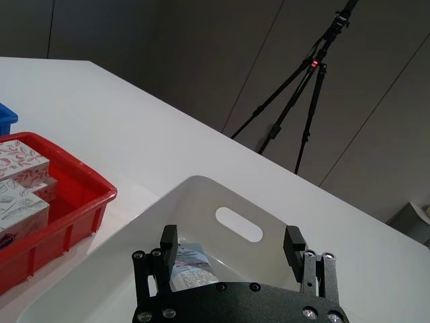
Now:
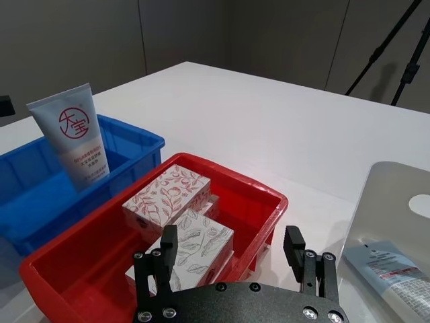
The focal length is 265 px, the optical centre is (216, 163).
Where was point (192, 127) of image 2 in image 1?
[64, 119]
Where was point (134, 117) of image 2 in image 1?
out of view
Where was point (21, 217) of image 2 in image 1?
out of view
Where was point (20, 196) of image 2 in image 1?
out of view
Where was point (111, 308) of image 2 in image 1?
out of view
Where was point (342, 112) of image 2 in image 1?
[210, 144]
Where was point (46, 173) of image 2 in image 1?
out of view
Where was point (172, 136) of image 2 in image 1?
[36, 121]
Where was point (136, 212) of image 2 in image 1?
out of view
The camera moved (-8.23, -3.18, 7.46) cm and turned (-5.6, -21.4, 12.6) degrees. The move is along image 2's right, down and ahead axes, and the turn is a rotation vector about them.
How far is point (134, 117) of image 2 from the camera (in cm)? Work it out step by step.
Match in image 1: out of view, so can't triangulate
Depth: about 71.0 cm
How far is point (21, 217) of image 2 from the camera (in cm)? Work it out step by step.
Match in image 1: out of view, so can't triangulate
Depth: about 43.3 cm
